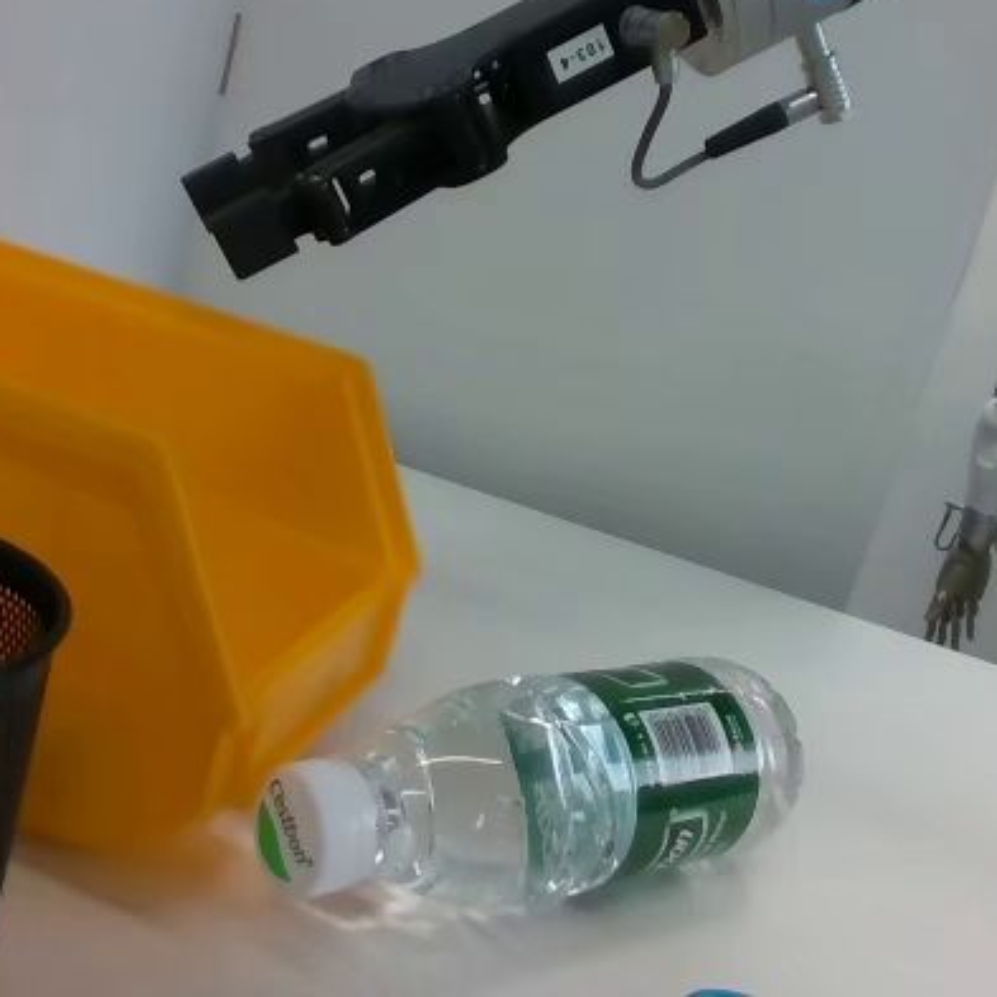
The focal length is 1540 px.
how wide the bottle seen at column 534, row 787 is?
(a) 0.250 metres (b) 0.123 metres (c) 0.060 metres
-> (c) 0.060 metres
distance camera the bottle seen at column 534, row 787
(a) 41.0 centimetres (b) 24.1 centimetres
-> (a) 41.0 centimetres
